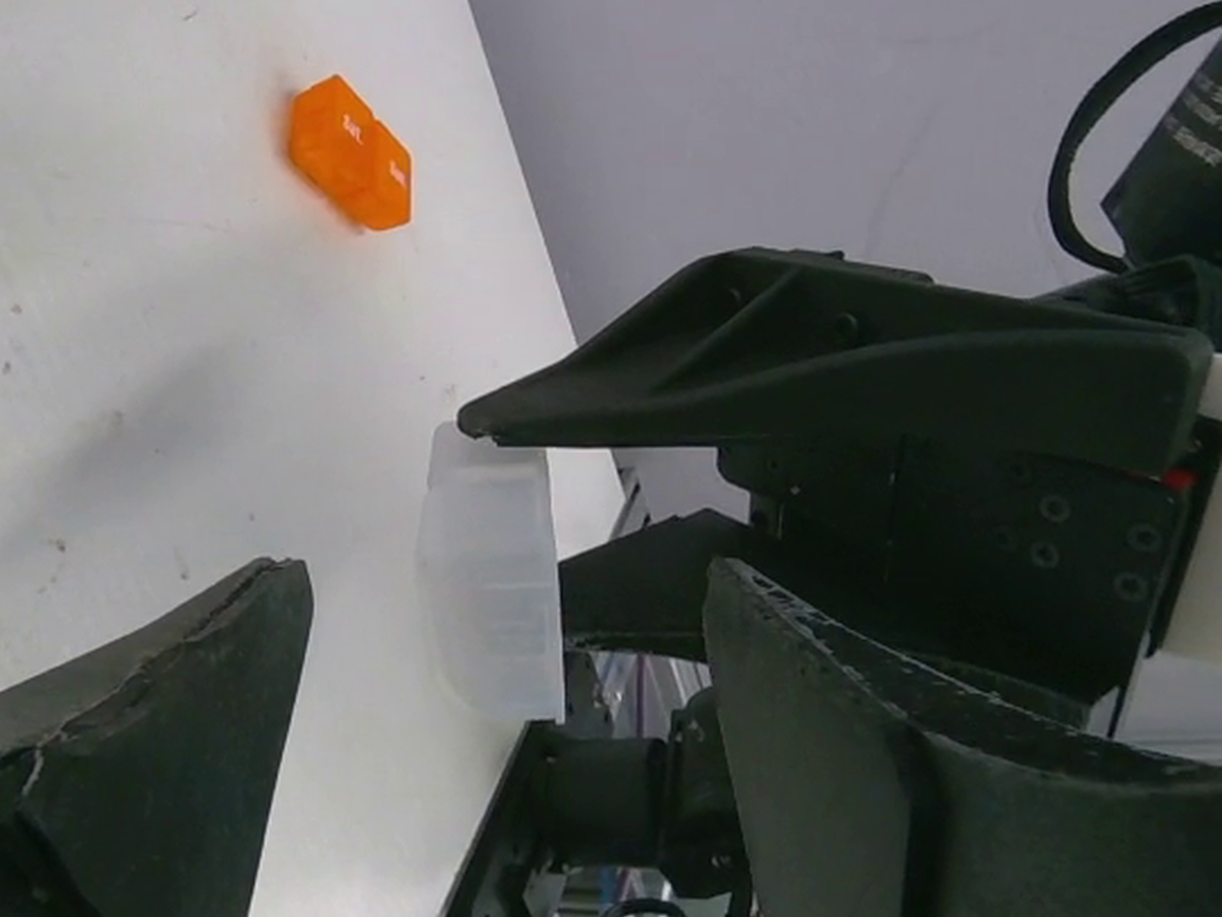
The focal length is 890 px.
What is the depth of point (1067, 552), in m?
0.165
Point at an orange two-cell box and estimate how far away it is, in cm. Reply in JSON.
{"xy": [346, 152], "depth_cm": 35.0}
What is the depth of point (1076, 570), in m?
0.165
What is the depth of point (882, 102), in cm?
54.4
